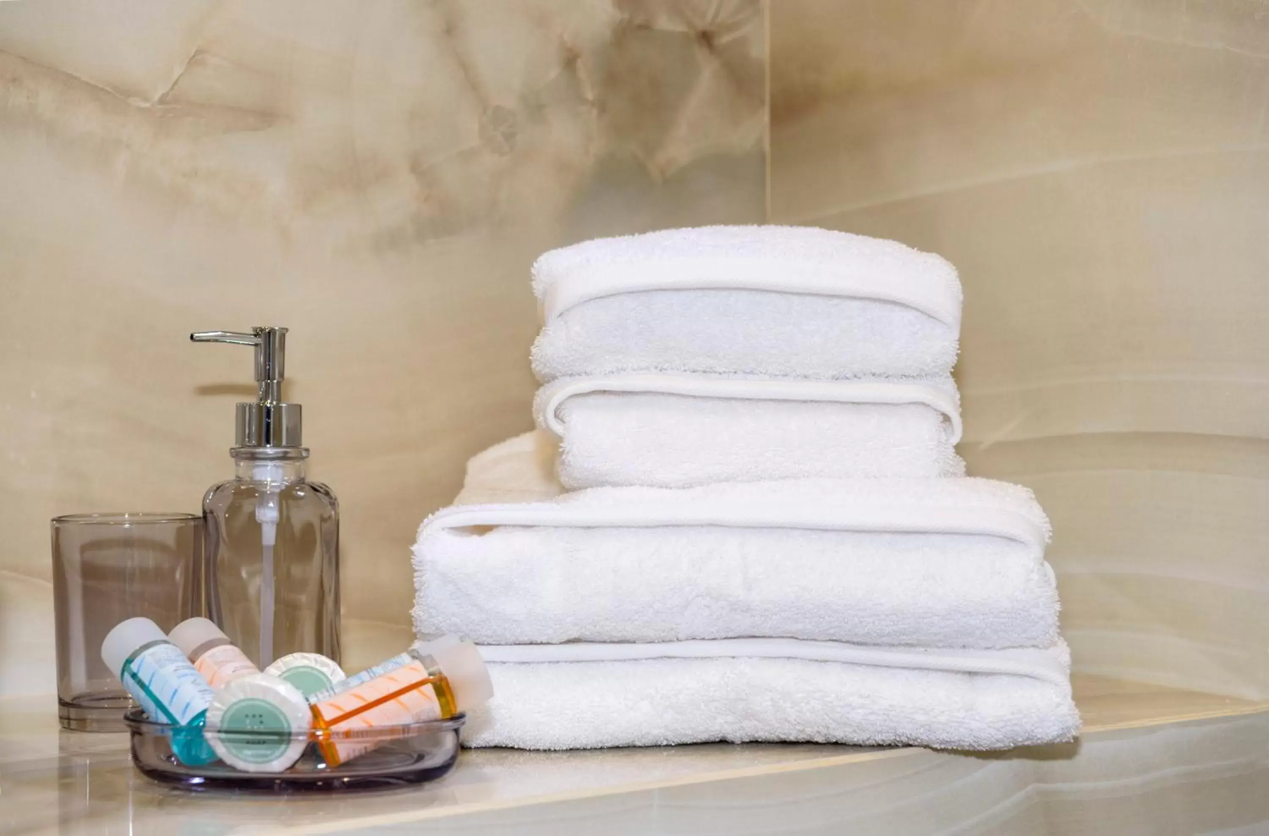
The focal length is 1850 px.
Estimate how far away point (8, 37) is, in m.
0.914
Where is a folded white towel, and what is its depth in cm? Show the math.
Location: (734, 561)
Opposite edges: (414, 551), (1048, 571)
Span in pixels = sqrt((1048 - 414)^2 + (571 - 551)^2) = 634 px
Real span ≈ 26.4 cm
Distance from the camera = focal length * real span / span in pixels = 1850 * 26.4 / 634 = 77.0 cm
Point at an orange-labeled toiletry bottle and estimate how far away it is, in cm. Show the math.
Location: (399, 697)
Opposite edges: (316, 732), (484, 660)
Span in pixels = sqrt((484 - 316)^2 + (732 - 660)^2) = 183 px
Real span ≈ 7.2 cm
Distance from the camera = focal length * real span / span in pixels = 1850 * 7.2 / 183 = 72.8 cm
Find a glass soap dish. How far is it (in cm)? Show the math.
Location: (311, 766)
Opposite edges: (133, 761), (456, 756)
Span in pixels = sqrt((456 - 133)^2 + (761 - 756)^2) = 323 px
Real span ≈ 12.5 cm
Distance from the camera = focal length * real span / span in pixels = 1850 * 12.5 / 323 = 71.6 cm
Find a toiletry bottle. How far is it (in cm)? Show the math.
Location: (270, 525)
Opposite edges: (258, 328), (281, 655)
Span in pixels = sqrt((281 - 258)^2 + (655 - 328)^2) = 328 px
Real span ≈ 16.0 cm
Distance from the camera = focal length * real span / span in pixels = 1850 * 16.0 / 328 = 90.2 cm
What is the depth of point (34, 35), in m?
0.920
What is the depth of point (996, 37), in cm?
99.9
